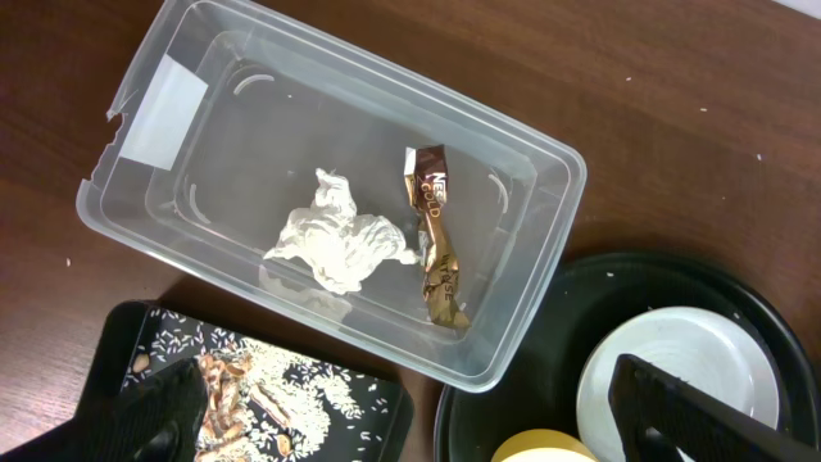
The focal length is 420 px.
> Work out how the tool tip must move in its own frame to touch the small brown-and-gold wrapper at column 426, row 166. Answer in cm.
You'd move 1.2 cm right, 3.1 cm down and 26.4 cm forward.
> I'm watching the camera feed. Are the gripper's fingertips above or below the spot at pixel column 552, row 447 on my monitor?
In the photo, the gripper's fingertips are above the spot at pixel column 552, row 447.
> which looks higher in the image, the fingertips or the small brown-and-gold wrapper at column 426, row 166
The small brown-and-gold wrapper at column 426, row 166 is higher in the image.
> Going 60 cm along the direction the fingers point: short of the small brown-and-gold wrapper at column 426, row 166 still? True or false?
false
